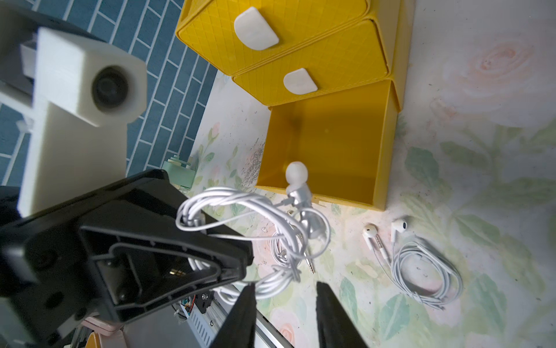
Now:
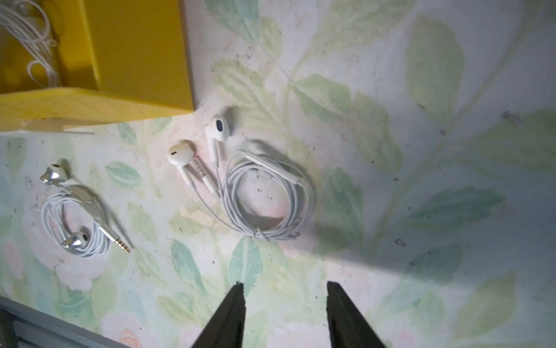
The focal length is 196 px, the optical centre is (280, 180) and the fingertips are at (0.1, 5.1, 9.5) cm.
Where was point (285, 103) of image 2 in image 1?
[448, 224]
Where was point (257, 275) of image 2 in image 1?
[403, 326]
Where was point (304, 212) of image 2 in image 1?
[451, 294]
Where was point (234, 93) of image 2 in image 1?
[413, 210]
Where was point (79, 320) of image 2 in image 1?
[258, 303]
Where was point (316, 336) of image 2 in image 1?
out of view
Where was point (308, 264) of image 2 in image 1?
[449, 334]
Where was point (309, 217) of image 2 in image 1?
[455, 299]
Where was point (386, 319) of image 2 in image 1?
out of view
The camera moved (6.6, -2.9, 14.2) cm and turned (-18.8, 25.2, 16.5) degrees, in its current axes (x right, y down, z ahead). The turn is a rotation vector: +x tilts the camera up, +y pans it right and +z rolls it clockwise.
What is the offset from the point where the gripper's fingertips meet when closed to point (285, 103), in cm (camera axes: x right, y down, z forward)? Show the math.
In image 1: (448, 224)
Lens distortion: small
With the camera's turn undone = (448, 224) rotated by (18.8, -25.2, -16.5) degrees = (332, 128)
Shift in x = 332 - 285 = 47 px
Pixels from centre = 332 - 280 = 52 px
Depth = (focal length × move right - pixels from centre × move ahead) / shift = (196 × 6.6 - 52 × 14.2) / 47 = (1293.6 - 738.4) / 47 = 555.2 / 47 = 11.8 cm
Right of the camera ≈ 0.3 cm
Down from the camera ≈ -4.3 cm
Offset = (right, down, depth) - fingertips = (0.3, -4.3, 11.8) - (0.1, 5.1, 9.5) = (0.2, -9.4, 2.3) cm
Would closing now pinch that exact spot? no
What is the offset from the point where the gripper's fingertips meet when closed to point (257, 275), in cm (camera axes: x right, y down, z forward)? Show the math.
In image 1: (403, 326)
Lens distortion: small, but non-square pixels can throw off triangulation
Depth by eye ≈ 14.4 cm
Right of the camera ≈ -1.7 cm
Down from the camera ≈ 6.6 cm
Offset = (right, down, depth) - fingertips = (-1.7, 6.6, 14.4) - (0.1, 5.1, 9.5) = (-1.8, 1.5, 4.9) cm
Would closing now pinch that exact spot? no
